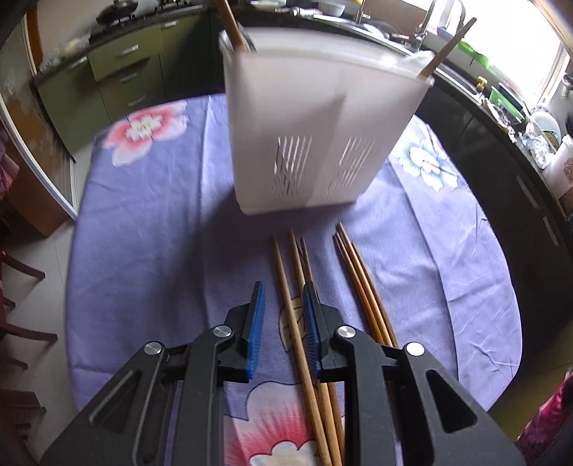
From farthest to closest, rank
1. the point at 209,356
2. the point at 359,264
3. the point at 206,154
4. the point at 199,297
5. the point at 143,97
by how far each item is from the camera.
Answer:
1. the point at 143,97
2. the point at 206,154
3. the point at 359,264
4. the point at 199,297
5. the point at 209,356

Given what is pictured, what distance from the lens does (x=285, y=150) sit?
0.152 metres

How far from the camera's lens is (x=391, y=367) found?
6.2cm

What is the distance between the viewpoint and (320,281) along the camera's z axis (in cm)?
19.9

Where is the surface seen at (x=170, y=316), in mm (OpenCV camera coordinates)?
(-99, 71, 166)

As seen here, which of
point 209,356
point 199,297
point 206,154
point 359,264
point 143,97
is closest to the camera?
point 209,356

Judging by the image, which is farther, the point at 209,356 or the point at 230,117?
the point at 230,117

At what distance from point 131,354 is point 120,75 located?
5.497 feet

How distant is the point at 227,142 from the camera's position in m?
0.270

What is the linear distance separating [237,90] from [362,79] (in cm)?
7.2

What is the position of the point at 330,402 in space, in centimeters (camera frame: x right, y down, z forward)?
(3.8, 14.1, 14.7)

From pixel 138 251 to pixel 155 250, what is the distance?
0.065ft

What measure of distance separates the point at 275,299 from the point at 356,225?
0.380ft

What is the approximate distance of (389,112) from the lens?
0.132 metres

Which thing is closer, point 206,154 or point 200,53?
point 206,154

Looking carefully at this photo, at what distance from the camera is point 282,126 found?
13.1 centimetres

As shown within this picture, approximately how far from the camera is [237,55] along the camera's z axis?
83 mm

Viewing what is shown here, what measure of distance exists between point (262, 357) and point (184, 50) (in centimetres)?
182.4

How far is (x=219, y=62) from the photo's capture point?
4.151ft

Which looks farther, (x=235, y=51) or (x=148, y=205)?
(x=148, y=205)

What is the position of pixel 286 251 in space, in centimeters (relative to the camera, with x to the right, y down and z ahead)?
(0.0, 1.7, 20.9)

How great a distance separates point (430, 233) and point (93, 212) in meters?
0.418

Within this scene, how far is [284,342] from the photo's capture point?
0.170 meters
